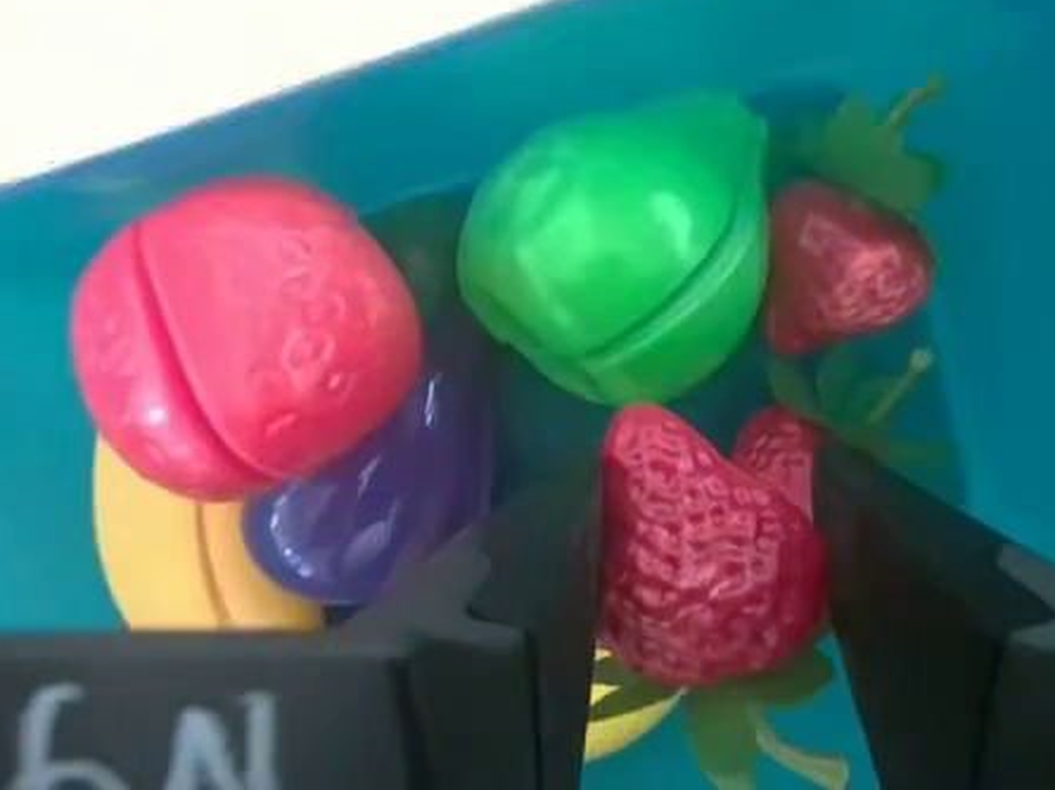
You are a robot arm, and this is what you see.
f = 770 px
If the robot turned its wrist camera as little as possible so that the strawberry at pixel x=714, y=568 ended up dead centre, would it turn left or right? right
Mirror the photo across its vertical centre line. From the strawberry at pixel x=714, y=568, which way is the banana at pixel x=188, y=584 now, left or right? right
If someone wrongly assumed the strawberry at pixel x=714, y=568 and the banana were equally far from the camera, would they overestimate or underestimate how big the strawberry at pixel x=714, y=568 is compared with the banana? overestimate
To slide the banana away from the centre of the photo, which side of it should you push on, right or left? right
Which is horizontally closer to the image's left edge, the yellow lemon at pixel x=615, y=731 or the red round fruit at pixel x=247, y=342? the red round fruit
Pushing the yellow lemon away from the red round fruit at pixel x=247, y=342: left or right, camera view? right
